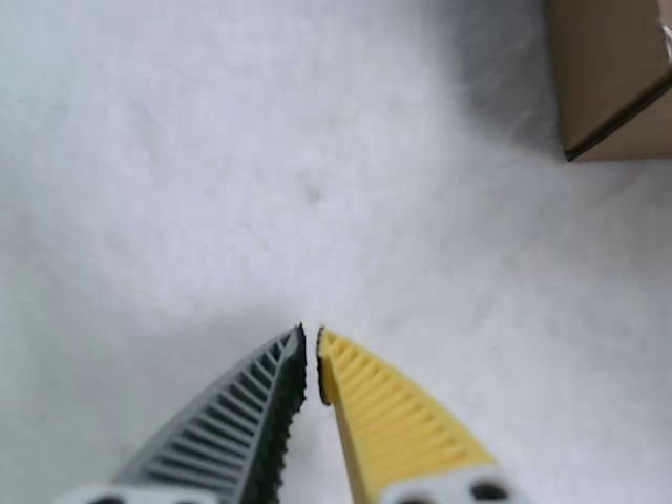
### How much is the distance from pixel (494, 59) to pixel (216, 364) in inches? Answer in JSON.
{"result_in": 5.4}

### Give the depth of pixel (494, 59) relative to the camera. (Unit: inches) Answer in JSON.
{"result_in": 6.4}

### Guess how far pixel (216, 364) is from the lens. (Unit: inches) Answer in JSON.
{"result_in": 5.9}

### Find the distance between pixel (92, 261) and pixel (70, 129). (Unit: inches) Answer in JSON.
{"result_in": 1.9}

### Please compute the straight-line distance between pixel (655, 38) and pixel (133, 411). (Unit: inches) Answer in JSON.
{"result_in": 6.8}

